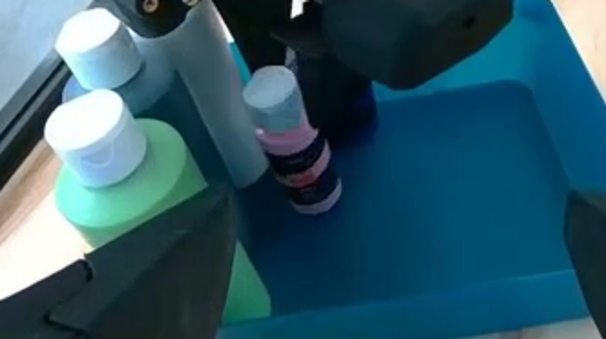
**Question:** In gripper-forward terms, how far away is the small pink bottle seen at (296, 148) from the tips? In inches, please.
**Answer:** 7.2 inches

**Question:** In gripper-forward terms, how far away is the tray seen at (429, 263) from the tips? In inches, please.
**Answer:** 6.9 inches

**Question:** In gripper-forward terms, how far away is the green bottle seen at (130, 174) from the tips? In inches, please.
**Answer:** 3.5 inches

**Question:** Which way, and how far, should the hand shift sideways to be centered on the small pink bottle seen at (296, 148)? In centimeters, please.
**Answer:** 3.7 centimeters left

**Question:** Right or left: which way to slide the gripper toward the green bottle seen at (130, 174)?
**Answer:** left

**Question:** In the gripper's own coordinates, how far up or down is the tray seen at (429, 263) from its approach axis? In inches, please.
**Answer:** 5.2 inches down

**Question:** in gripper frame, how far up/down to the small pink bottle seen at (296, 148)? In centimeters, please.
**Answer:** 6.9 centimeters down

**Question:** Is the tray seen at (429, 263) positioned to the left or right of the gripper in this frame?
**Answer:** right

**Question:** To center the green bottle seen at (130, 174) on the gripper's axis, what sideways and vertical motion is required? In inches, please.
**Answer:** 3.4 inches left / 1.4 inches down

